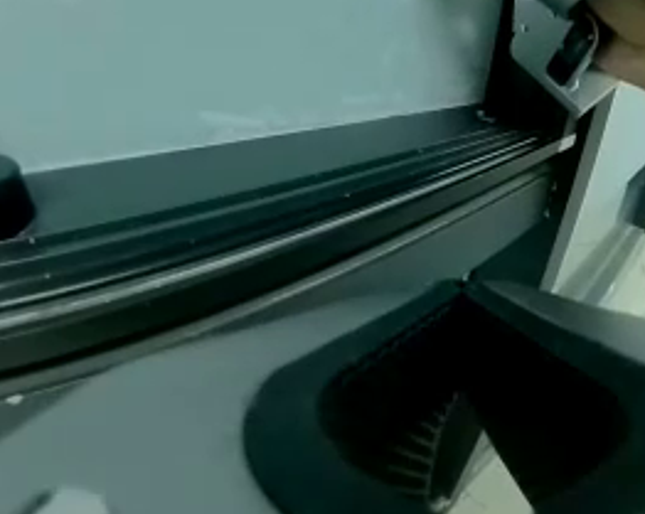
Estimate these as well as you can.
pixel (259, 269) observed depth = 7.1 inches
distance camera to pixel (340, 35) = 8.0 inches
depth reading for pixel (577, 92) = 6.2 inches
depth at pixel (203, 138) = 8.1 inches
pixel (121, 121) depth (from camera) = 7.1 inches
